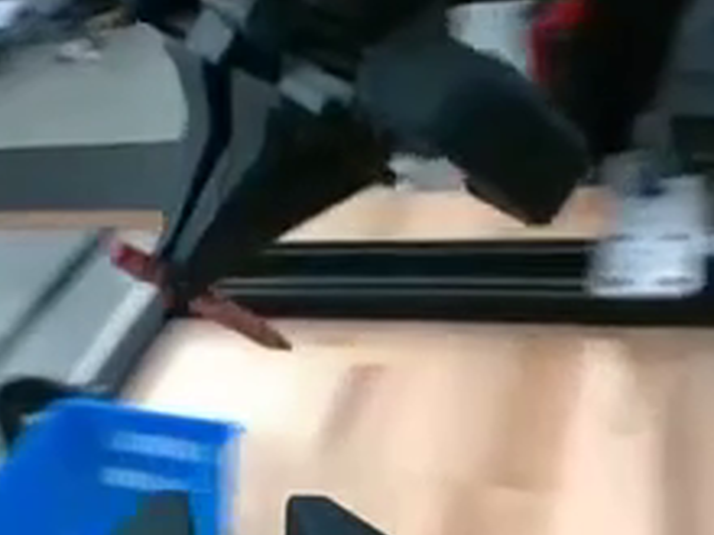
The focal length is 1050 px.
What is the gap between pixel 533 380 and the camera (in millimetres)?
631

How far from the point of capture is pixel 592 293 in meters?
0.667

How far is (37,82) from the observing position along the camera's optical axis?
156.11 inches

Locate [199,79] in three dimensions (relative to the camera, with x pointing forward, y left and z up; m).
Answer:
(0.335, 0.051, 0.059)

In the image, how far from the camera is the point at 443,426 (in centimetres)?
60.4

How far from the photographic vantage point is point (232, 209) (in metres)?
0.331

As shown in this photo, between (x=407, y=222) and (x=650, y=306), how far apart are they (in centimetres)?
20.0

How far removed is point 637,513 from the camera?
531 millimetres

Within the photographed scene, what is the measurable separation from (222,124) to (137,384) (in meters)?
0.369

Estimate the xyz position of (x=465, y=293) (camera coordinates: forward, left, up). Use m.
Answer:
(0.689, -0.064, -0.017)

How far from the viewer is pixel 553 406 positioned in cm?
60.8

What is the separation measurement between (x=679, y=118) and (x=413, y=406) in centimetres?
20.7

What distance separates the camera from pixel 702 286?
2.157ft

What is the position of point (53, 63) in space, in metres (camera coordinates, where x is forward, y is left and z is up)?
(4.142, 1.218, 0.824)

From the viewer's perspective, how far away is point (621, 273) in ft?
2.227

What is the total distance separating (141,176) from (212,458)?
2656 millimetres

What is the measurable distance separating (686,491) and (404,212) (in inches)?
13.22

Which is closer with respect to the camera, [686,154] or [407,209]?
[686,154]

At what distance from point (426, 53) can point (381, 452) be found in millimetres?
347
